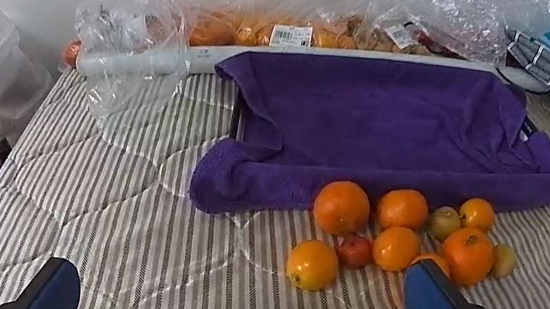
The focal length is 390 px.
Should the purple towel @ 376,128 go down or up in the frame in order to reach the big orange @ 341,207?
Down.
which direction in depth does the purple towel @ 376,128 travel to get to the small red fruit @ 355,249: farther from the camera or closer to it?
Closer.
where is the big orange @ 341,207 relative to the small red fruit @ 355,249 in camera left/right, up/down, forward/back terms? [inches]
0.3 inches left, 1.1 inches up, 0.5 inches forward.
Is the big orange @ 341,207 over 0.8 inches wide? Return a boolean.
True
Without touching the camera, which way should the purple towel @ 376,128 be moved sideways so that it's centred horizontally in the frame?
Left.
